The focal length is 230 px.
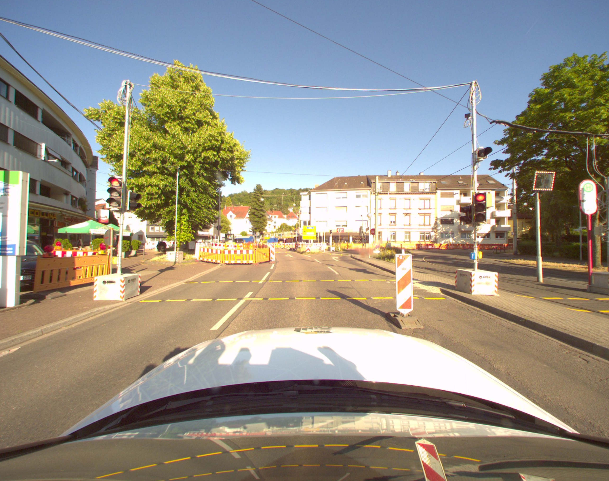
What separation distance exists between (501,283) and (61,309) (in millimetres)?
13339

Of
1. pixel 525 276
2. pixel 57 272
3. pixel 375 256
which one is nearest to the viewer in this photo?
pixel 57 272

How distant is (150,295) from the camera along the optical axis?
7.00 metres

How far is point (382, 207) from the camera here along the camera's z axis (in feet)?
154

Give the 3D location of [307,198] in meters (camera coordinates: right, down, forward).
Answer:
(0.82, -9.30, 51.02)

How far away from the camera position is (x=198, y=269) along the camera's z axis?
1302 cm

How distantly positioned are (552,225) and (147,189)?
3658 cm

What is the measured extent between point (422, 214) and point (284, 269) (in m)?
42.8

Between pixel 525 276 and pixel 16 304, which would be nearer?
pixel 16 304

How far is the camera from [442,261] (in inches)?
730

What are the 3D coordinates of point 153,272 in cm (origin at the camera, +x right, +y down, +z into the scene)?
(-731, 153, 1143)

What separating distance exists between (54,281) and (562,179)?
76.2 feet

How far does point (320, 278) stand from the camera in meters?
9.31

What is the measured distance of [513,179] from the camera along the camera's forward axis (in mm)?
16314

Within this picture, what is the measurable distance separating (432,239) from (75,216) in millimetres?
52361

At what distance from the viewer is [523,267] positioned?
1412cm

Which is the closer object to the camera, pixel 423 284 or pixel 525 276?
pixel 423 284

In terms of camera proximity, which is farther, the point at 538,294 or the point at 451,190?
the point at 451,190

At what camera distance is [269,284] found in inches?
321

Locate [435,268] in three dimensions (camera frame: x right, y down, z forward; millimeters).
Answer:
(7806, 1645, 13500)

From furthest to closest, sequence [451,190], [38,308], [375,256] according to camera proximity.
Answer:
[451,190] → [375,256] → [38,308]

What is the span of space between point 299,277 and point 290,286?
1.90 metres

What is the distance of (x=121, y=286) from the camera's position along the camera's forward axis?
627 centimetres
